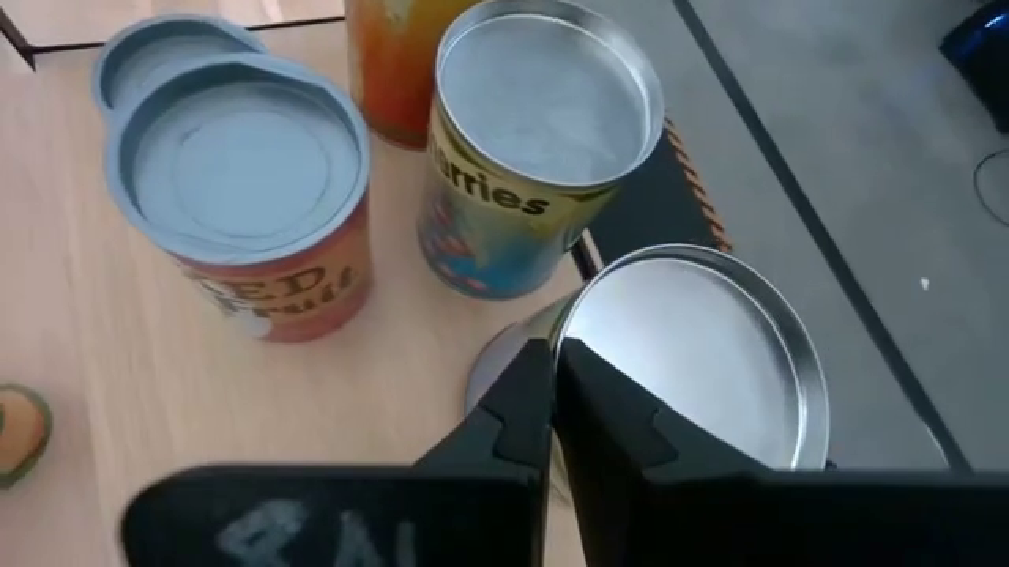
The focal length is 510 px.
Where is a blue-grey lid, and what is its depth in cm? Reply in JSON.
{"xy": [174, 38], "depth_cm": 20.2}
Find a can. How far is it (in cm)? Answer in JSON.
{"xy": [547, 95], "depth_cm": 14.9}
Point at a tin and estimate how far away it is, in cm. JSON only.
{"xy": [678, 314], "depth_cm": 13.7}
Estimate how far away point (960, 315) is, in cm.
169.3
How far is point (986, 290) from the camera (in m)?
1.760
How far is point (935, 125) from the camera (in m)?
2.017
